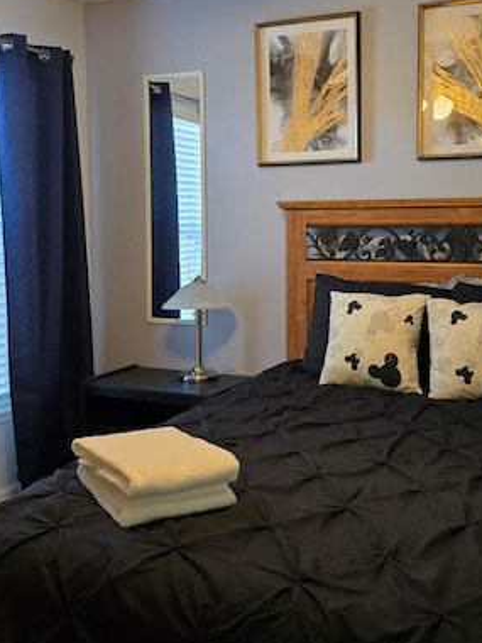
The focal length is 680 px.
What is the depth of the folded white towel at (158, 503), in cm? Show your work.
Edges: (78, 479), (236, 501)
Real size ≈ 33.7 cm
Size in the image = √((236 − 78)² + (501 − 479)²) = 160 px
Distance = focal length × real size / size in the image = 680 × 33.7 / 160 = 143.2 cm
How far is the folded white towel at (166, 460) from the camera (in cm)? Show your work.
Edges: (72, 443), (239, 471)
Real size ≈ 37.2 cm
Size in the image = √((239 − 72)² + (471 − 443)²) = 169 px
Distance = focal length × real size / size in the image = 680 × 37.2 / 169 = 149.7 cm
